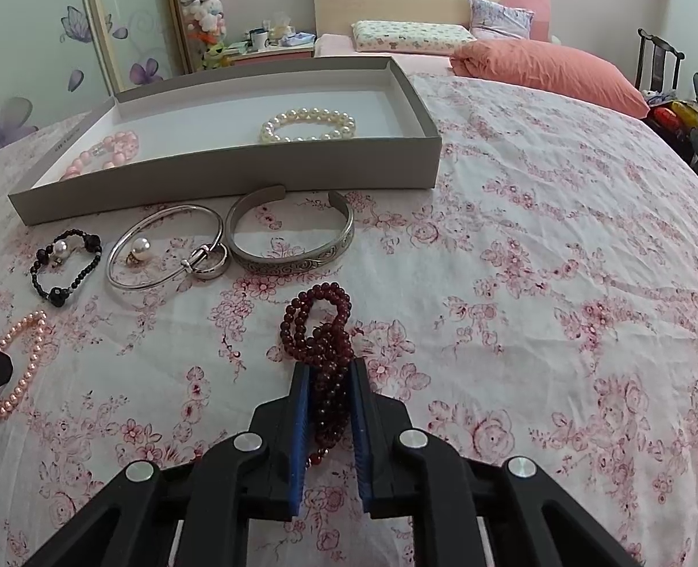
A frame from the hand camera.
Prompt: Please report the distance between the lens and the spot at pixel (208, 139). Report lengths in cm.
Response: Around 26.0 cm.

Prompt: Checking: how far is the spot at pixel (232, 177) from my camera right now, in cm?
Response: Around 19.2 cm.

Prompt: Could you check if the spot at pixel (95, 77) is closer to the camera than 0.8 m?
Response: No.

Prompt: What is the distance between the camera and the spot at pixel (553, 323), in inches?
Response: Around 5.6 in.

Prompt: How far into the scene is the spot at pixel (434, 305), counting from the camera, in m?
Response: Around 0.150 m.

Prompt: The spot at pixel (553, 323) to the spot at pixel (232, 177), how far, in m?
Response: Around 0.186 m.

